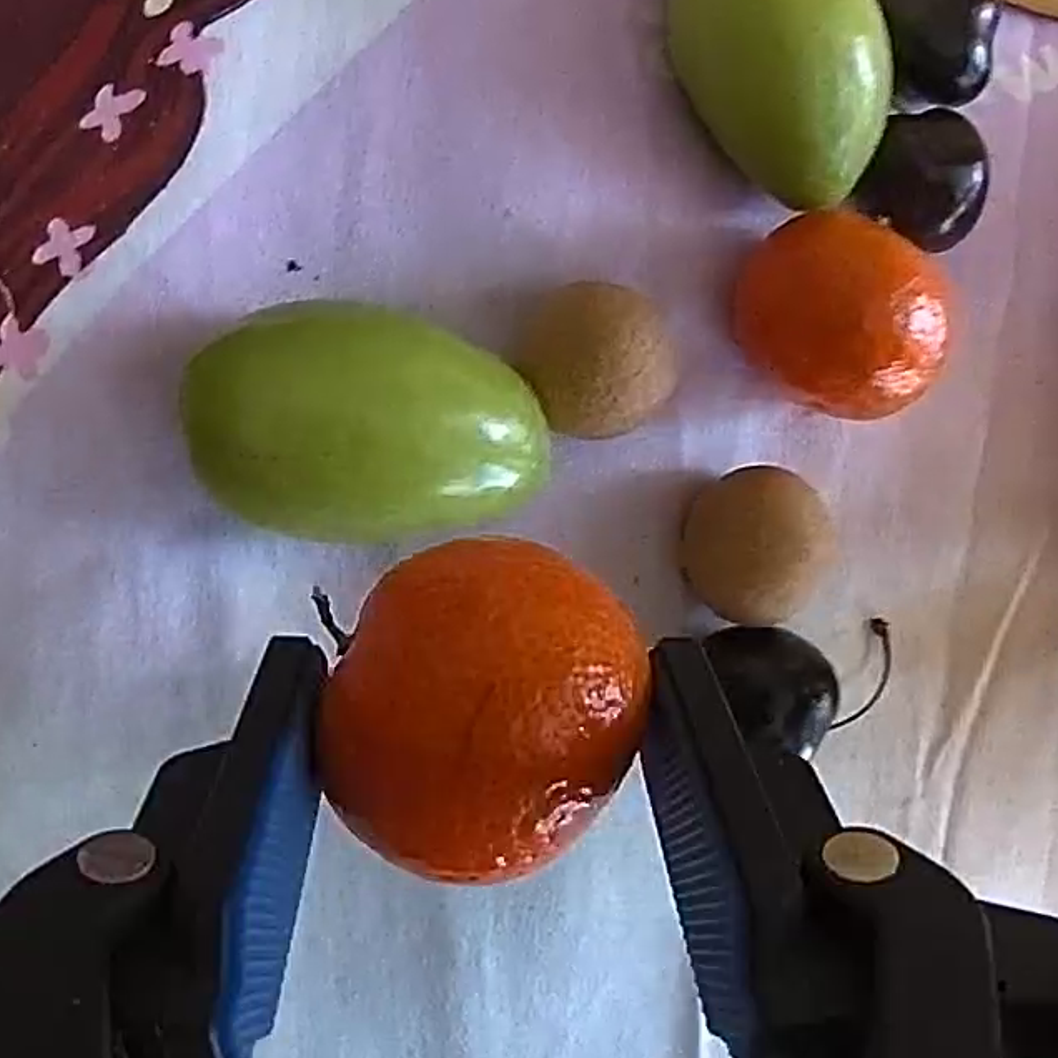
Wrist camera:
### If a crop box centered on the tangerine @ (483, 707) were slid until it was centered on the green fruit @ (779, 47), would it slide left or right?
Right.

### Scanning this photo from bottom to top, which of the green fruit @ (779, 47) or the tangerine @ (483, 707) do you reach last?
The green fruit.

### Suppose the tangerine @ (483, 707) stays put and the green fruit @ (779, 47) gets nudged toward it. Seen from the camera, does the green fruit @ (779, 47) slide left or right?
Left.

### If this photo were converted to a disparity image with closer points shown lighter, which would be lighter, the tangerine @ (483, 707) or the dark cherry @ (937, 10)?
The tangerine.

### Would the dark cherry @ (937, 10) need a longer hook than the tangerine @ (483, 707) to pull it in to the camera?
Yes.

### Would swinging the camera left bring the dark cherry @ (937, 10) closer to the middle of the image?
No.

